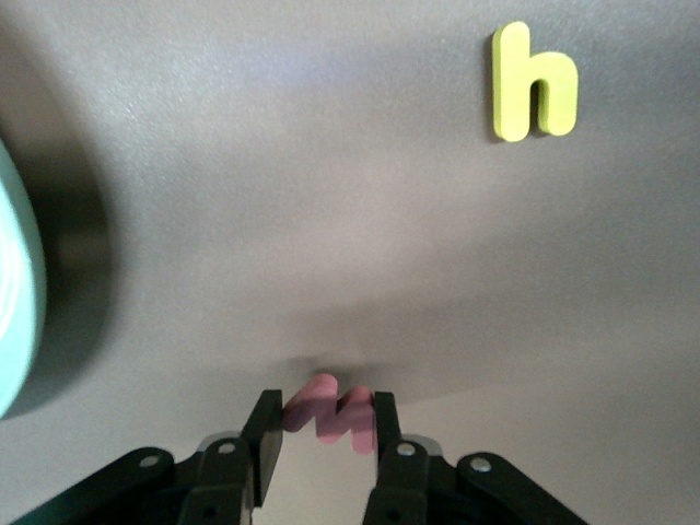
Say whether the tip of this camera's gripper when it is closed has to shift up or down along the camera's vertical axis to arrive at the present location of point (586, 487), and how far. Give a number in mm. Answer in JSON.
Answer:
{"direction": "down", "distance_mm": 41}

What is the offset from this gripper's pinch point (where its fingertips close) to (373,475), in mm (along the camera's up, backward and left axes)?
(-34, -31, -20)

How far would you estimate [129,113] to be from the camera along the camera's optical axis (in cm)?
13.7

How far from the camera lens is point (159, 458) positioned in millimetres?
109

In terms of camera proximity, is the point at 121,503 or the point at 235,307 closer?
the point at 121,503

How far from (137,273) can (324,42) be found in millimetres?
105

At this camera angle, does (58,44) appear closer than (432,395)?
Yes

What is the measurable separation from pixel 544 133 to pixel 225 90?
10.5 cm

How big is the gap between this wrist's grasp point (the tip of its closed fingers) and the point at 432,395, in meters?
0.047

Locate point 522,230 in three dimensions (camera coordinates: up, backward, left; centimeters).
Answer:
(1.3, -15.1, -6.0)

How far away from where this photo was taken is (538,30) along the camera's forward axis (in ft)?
0.420

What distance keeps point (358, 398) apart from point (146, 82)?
128 millimetres

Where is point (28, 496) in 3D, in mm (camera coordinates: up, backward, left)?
(-110, -202, 155)

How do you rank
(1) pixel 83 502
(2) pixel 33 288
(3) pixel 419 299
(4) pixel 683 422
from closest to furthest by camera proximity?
(1) pixel 83 502, (2) pixel 33 288, (3) pixel 419 299, (4) pixel 683 422

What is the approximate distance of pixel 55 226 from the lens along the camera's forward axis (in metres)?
0.150

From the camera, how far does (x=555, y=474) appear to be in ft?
0.639

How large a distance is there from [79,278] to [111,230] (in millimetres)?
24

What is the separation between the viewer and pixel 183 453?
19.1 cm

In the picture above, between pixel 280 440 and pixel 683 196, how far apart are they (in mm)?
169

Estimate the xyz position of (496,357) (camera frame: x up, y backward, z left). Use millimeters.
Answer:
(-36, -171, -58)

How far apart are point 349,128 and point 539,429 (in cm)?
15.0

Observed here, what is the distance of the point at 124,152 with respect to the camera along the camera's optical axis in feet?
0.464

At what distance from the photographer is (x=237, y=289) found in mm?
160

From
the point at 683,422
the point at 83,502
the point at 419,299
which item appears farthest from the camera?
the point at 683,422

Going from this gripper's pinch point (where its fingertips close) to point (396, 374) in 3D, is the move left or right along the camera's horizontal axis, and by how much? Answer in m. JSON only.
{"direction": "right", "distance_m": 0.028}

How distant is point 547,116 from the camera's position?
0.132m
